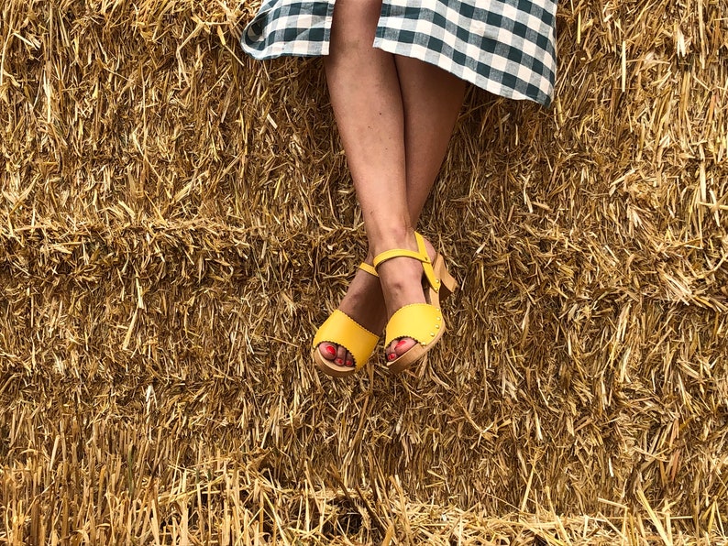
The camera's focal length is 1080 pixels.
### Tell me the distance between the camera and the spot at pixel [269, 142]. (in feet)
5.8 feet

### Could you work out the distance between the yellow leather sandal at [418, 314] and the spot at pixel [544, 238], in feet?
0.9 feet

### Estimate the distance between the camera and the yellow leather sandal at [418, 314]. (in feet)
5.2 feet

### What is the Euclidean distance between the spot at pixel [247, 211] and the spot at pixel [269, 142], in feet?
0.4 feet

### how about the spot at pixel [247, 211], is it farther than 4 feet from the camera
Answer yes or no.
yes

